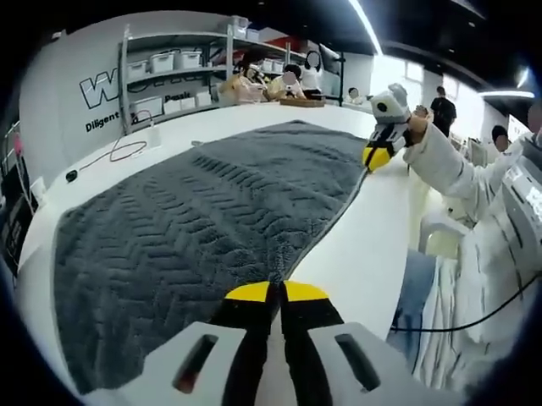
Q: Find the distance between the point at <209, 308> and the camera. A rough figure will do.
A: 4 in
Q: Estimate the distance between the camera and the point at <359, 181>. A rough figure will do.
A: 10 in
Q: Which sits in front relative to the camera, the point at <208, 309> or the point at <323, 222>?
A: the point at <208, 309>
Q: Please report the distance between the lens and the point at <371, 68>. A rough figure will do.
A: 142 in
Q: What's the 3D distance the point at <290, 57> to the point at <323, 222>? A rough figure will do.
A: 163 in
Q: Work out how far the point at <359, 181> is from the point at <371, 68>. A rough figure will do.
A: 231 in
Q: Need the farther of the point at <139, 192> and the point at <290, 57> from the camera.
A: the point at <290, 57>
